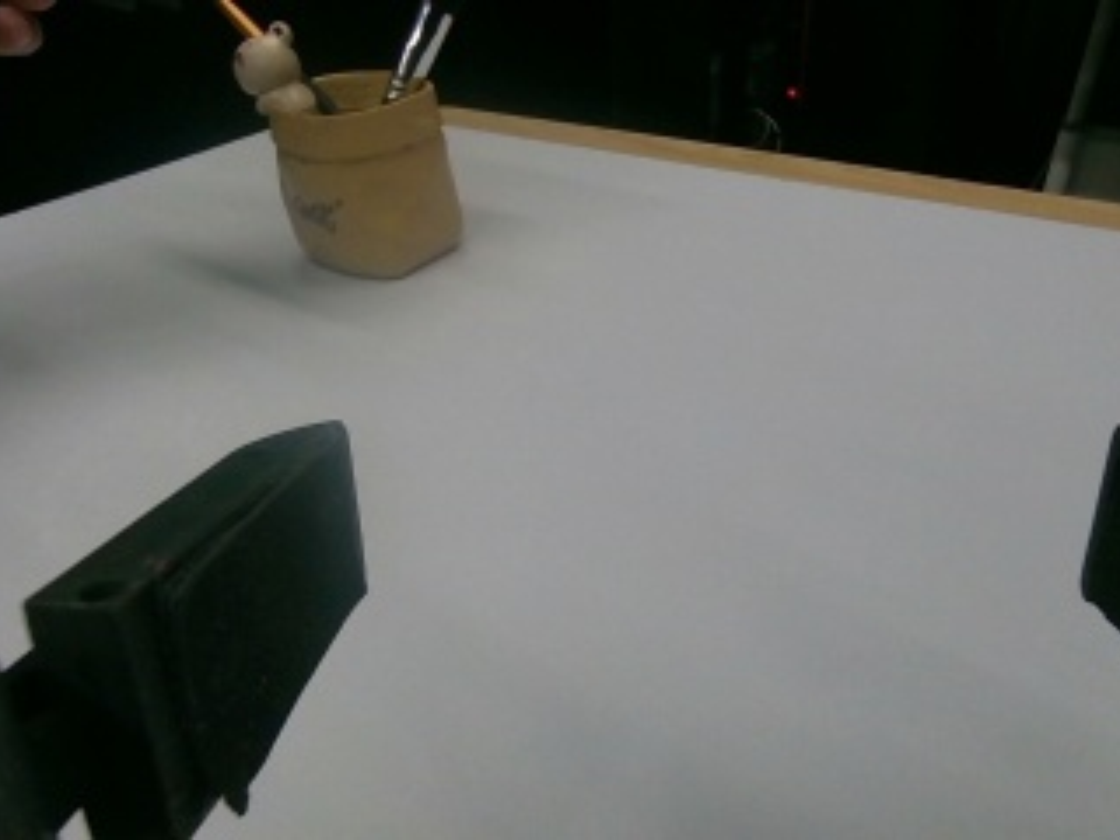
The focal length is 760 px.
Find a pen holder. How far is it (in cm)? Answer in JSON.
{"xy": [362, 155], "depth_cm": 32.4}
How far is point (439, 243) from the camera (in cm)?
36.6
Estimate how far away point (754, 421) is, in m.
0.257
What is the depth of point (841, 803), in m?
0.155
